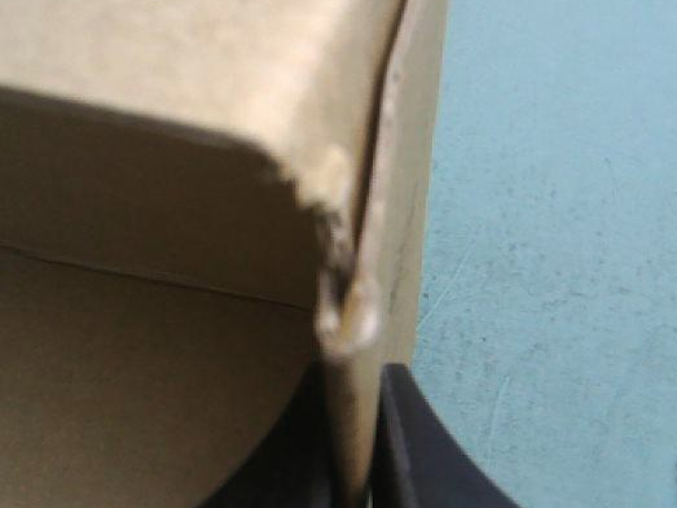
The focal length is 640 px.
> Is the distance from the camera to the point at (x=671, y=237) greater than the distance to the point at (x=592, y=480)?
yep
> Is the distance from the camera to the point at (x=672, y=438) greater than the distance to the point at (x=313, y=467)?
yep
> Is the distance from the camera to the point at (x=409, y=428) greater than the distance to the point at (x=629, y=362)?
nope
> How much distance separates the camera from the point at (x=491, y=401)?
26.0 centimetres
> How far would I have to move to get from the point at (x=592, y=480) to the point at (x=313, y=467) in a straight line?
20.0 centimetres
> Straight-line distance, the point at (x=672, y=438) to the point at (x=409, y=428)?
20.6 centimetres
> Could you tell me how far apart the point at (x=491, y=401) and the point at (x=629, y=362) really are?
6.2 centimetres
